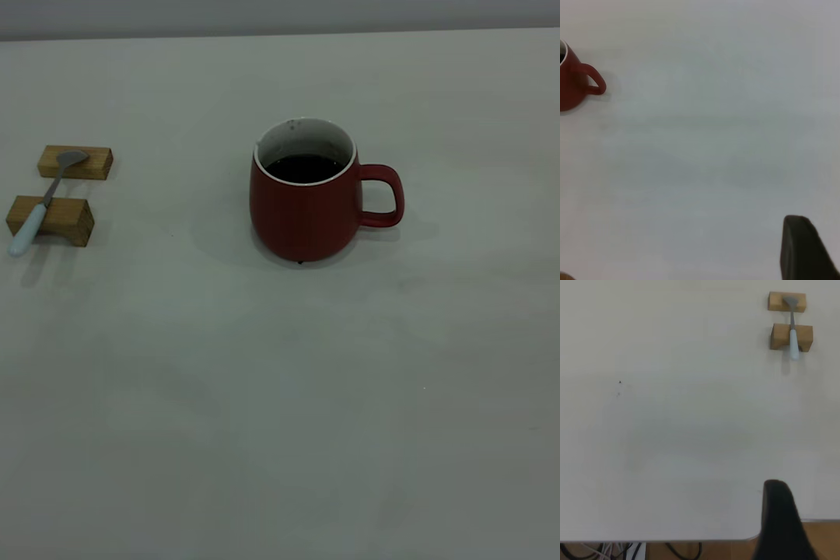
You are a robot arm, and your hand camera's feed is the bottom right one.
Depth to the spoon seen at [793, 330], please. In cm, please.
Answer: It's 53.1 cm away.
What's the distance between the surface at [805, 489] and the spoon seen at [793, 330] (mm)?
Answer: About 234 mm apart.
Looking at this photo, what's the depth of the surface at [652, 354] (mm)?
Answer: It's about 572 mm away.
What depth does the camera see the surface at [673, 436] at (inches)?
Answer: It's 19.9 in away.
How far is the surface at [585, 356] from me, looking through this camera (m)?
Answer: Close to 0.570 m.
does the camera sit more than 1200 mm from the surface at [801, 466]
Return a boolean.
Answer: False
